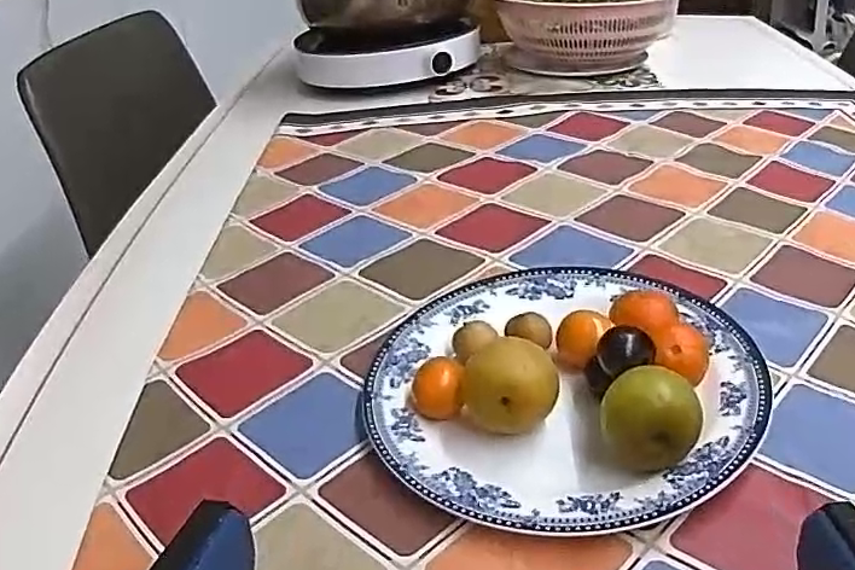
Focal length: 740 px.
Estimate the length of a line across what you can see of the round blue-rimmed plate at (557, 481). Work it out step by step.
Physical size ≈ 21.8 cm
Edge pixels: (360, 402), (771, 402)
Size in the image = 771 − 360 = 411 px
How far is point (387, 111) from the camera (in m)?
0.841
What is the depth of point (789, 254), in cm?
53.1
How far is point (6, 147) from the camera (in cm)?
105.4
